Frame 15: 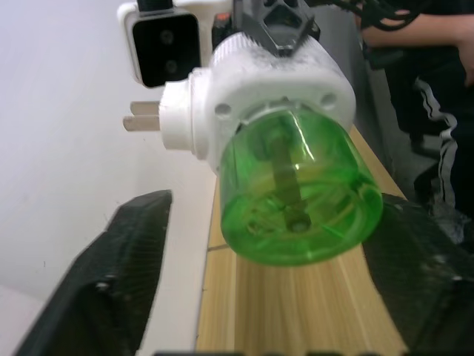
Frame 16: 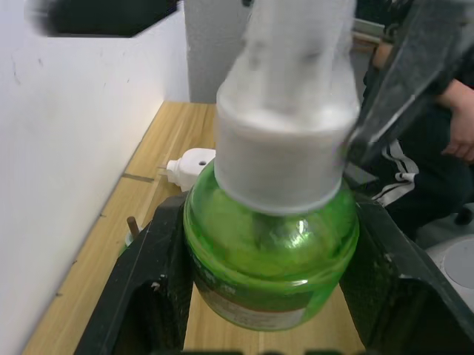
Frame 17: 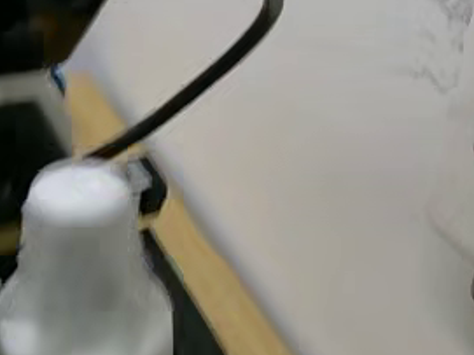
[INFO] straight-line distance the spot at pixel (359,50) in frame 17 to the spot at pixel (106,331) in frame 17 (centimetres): 29.8
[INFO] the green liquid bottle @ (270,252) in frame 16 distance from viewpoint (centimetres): 5.8
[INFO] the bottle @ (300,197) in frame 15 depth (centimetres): 7.6
